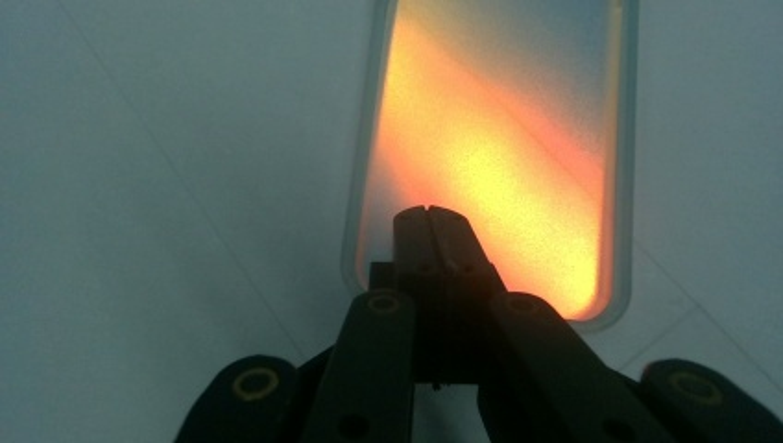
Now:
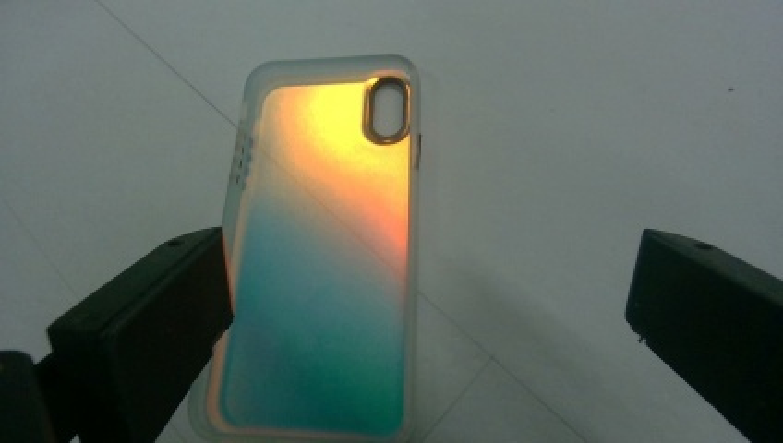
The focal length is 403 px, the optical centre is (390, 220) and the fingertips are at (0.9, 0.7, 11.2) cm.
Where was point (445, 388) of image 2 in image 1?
[631, 335]
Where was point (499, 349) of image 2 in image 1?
[709, 299]
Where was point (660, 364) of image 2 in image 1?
out of view
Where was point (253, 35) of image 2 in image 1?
out of view
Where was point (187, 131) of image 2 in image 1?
out of view
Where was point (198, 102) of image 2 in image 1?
out of view
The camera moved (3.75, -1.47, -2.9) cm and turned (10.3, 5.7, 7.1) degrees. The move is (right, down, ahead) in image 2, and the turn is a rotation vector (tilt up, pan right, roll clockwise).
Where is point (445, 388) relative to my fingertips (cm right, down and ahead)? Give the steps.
Match in image 1: (631, 335)
Lens distortion: small
Without the rotation = (631, 335) rotated by (-10.3, -5.7, -7.1) degrees = (609, 380)
Shift in x = 609 - 445 = 164 px
Pixels from centre = 609 - 390 = 219 px
Depth = (focal length * move right - pixels from centre * move ahead) / shift = (403 * 3.75 - 219 * (-2.9)) / 164 = (1511.25 - (-635.1)) / 164 = 2146.35 / 164 = 13.1 cm
Right of the camera = (x - centre x) * depth / focal length = (445 - 390) * 13.1 / 403 = 1.8 cm
Down from the camera = (y - centre y) * depth / focal length = (388 - 220) * 13.1 / 403 = 5.5 cm
Offset = (right, down, depth) - fingertips = (1.8, 5.5, 13.1) - (0.9, 0.7, 11.2) = (0.9, 4.8, 1.9) cm
Between the fingers? no
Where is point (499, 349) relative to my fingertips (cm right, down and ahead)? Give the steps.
Match in image 1: (709, 299)
Lens distortion: small
Without the rotation = (709, 299) rotated by (-10.3, -5.7, -7.1) degrees = (671, 331)
Shift in x = 671 - 499 = 172 px
Pixels from centre = 671 - 390 = 281 px
Depth = (focal length * move right - pixels from centre * move ahead) / shift = (403 * 3.75 - 281 * (-2.9)) / 172 = (1511.25 - (-814.9)) / 172 = 2326.15 / 172 = 13.5 cm
Right of the camera = (x - centre x) * depth / focal length = (499 - 390) * 13.5 / 403 = 3.7 cm
Down from the camera = (y - centre y) * depth / focal length = (349 - 220) * 13.5 / 403 = 4.3 cm
Offset = (right, down, depth) - fingertips = (3.7, 4.3, 13.5) - (0.9, 0.7, 11.2) = (2.8, 3.6, 2.3) cm
Between the fingers? no
